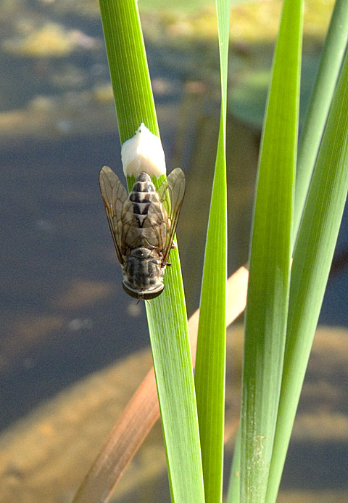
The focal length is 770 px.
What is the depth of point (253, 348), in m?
0.115
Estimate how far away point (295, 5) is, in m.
0.100
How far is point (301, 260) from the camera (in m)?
0.115
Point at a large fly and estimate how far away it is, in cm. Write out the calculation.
Position in the image: (143, 227)
Edges: (141, 173), (144, 298)
Size in pixels = √((144 - 141)² + (298 - 173)²) = 125 px
Physical size ≈ 2.2 cm
Distance = focal length × physical size / size in pixels = 770 × 2.2 / 125 = 13.6 cm
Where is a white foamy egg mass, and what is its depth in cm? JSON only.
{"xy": [143, 154], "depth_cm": 11.6}
